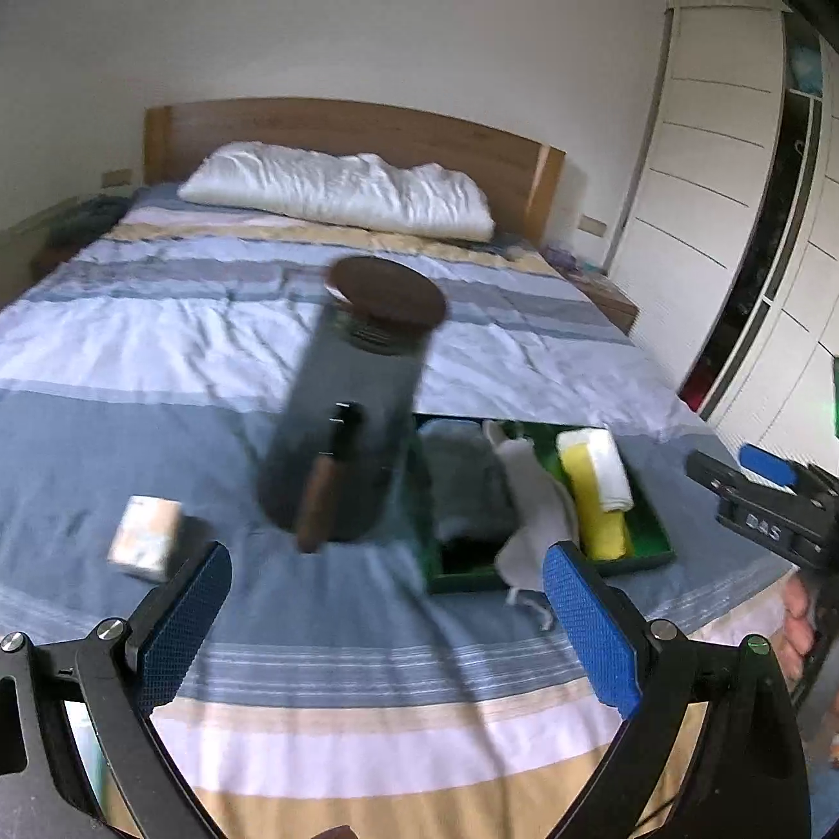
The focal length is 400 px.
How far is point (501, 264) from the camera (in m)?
1.174
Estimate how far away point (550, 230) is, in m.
1.648
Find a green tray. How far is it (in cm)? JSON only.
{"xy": [461, 572], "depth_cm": 35.2}
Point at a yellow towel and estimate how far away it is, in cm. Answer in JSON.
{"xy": [605, 534], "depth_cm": 37.6}
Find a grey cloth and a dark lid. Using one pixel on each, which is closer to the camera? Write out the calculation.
Grey cloth: pixel (472, 505), depth ≈ 36.3 cm
Dark lid: pixel (382, 292), depth ≈ 24.4 cm
Comparison: 24.4 < 36.3
Closer to the camera: dark lid
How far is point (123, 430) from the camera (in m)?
0.410
